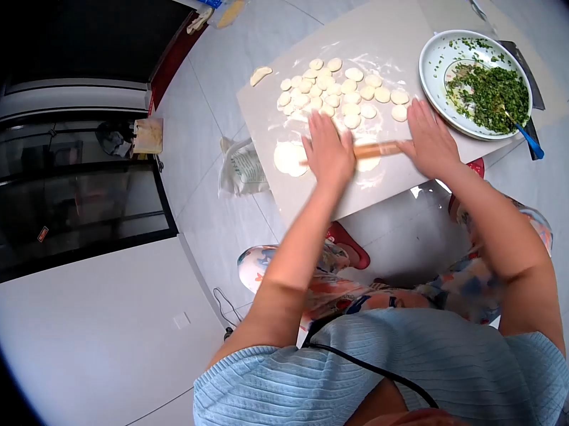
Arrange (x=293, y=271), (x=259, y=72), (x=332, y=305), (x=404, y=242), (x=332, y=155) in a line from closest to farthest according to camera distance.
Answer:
1. (x=293, y=271)
2. (x=332, y=155)
3. (x=332, y=305)
4. (x=259, y=72)
5. (x=404, y=242)

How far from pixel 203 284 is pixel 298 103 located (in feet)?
4.367

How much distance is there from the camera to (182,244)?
1515mm

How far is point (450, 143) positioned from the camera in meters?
0.292

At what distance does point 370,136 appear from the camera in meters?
0.413

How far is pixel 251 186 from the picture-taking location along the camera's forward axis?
801mm

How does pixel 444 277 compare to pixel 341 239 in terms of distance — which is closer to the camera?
pixel 444 277

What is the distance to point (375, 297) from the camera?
412mm

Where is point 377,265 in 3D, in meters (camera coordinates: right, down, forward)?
(0.355, 0.202, 0.777)

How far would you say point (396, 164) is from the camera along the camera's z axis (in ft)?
1.262

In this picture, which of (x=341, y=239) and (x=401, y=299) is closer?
(x=401, y=299)

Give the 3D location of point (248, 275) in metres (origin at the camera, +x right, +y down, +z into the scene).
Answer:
(-0.087, 0.148, 0.507)

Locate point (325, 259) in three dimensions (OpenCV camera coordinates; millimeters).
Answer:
(124, 142, 650)

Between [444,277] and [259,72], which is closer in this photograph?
[444,277]

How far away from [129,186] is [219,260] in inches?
61.05

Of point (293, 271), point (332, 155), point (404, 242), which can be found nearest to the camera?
point (293, 271)

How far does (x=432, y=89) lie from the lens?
30.8 centimetres

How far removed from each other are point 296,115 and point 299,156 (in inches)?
4.12

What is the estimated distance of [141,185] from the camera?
1.781m

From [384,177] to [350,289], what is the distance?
0.287m

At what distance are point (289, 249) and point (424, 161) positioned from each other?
288mm

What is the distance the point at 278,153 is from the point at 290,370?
47.6 centimetres

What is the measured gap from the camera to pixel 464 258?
32.5cm
